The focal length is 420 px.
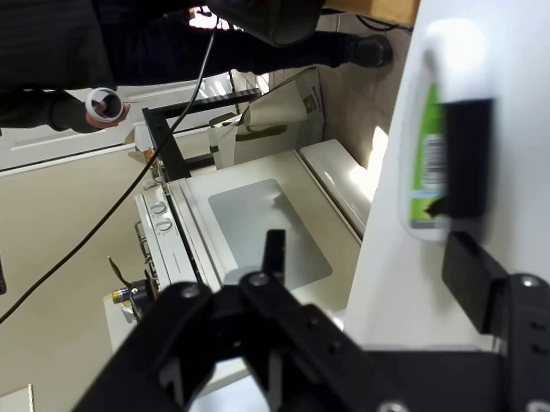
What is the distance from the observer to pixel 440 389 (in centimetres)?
8.3

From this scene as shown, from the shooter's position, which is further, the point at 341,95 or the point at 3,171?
the point at 3,171

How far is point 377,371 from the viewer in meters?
0.077

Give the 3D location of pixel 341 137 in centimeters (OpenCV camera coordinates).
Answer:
(30.4, -31.2, 190.6)

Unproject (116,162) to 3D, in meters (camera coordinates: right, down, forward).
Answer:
(-1.209, -0.330, 3.242)

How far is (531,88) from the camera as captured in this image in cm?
17.5

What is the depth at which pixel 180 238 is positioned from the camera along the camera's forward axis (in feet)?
4.916

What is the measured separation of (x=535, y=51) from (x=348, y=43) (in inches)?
56.02

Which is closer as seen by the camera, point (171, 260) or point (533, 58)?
point (533, 58)

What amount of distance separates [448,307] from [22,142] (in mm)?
3392

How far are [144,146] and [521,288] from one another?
283.3cm

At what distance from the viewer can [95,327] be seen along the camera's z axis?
224.9 centimetres

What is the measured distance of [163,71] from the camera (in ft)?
4.820

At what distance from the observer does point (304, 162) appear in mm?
1797

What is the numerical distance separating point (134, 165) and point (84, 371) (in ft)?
5.268

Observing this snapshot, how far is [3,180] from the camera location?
310.4 cm

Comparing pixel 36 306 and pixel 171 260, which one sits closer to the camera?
pixel 171 260
